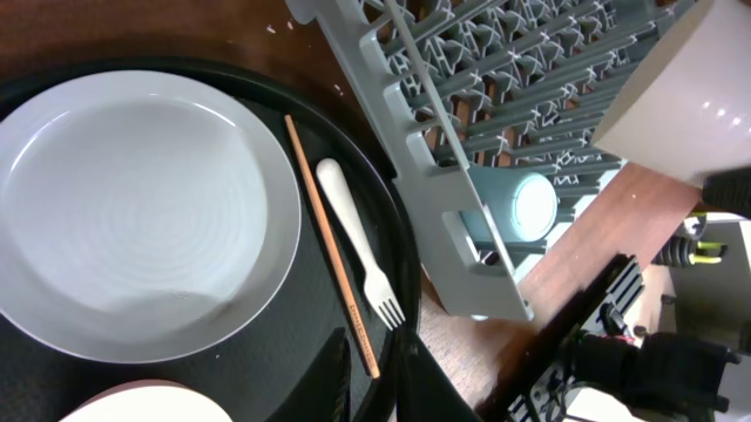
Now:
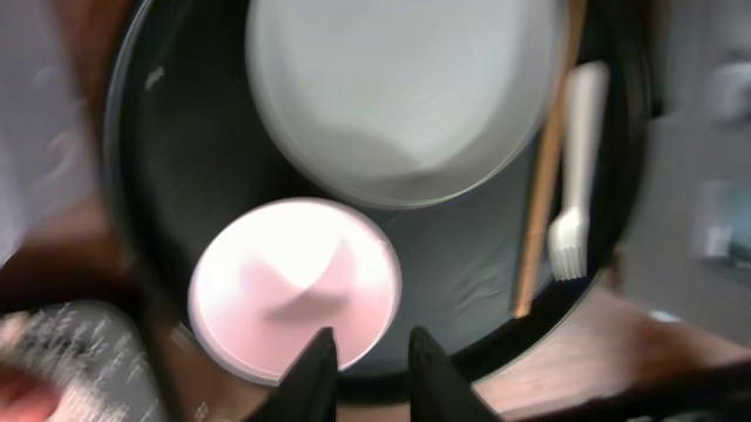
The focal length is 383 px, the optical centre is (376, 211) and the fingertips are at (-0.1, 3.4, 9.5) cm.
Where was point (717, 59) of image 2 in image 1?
[401, 132]
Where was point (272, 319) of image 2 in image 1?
out of view
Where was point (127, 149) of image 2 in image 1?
out of view
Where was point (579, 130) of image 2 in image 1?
[341, 212]
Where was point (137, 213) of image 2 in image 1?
out of view
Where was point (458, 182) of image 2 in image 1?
[261, 295]
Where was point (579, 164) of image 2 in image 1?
[356, 235]
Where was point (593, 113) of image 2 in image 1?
[343, 194]
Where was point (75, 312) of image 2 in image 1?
out of view
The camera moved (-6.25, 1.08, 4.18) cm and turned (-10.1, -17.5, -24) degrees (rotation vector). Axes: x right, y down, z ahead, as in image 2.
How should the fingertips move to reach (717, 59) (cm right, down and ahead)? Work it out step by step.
In image 1: (401, 132)
Lens distortion: small
Without the rotation = (401, 132) rotated by (10.1, 17.5, 24) degrees = (577, 96)
Parallax in x = 577 - 717 = -140 px
Pixels from centre = 577 - 376 = 201 px
Depth = (focal length × move right - pixels from centre × move ahead) / parallax = (383 × (-6.25) - 201 × 4.18) / (-140) = (-2393.75 - 840.18) / (-140) = -3233.93 / (-140) = 23.1 cm
Right of the camera ≈ 20.9 cm
Down from the camera ≈ -9.3 cm
From the fingertips = (right, down, depth) - fingertips = (20.9, -9.3, 23.1) - (-0.1, 3.4, 9.5) = (21.0, -12.7, 13.6) cm
Between the fingers? no
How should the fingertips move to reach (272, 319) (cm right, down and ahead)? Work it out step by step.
In image 1: out of view, so can't triangulate
Depth ≈ 27.4 cm
Right of the camera = (x - centre x) × depth / focal length = (272 - 376) × 27.4 / 383 = -7.4 cm
Down from the camera = (y - centre y) × depth / focal length = (319 - 211) × 27.4 / 383 = 7.7 cm
From the fingertips = (right, down, depth) - fingertips = (-7.4, 7.7, 27.4) - (-0.1, 3.4, 9.5) = (-7.3, 4.3, 17.9) cm
Between the fingers? no
